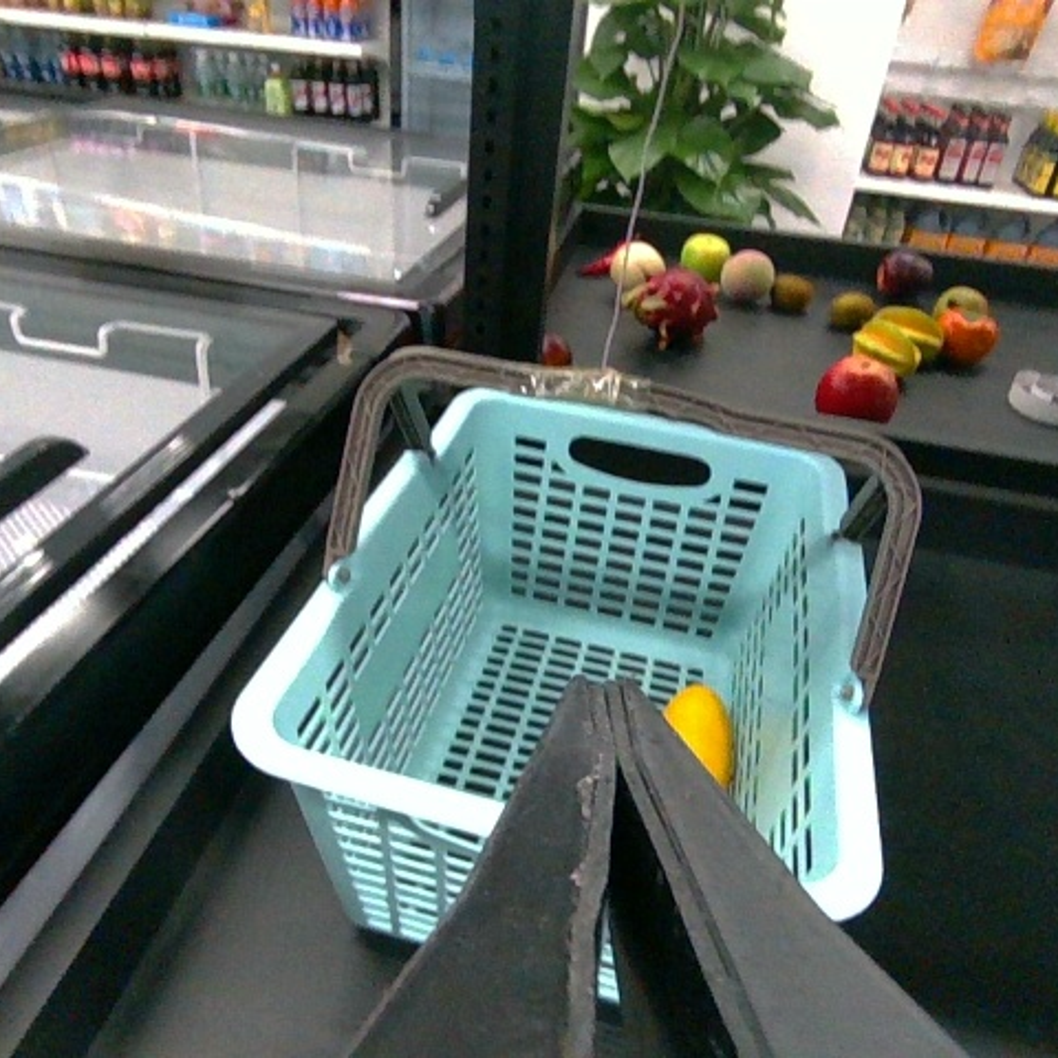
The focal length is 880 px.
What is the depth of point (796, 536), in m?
0.62
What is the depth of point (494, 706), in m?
0.67
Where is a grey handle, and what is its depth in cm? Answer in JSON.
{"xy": [424, 364], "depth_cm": 45.5}
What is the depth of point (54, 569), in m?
0.54
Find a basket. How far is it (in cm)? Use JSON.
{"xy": [565, 538], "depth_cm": 71.1}
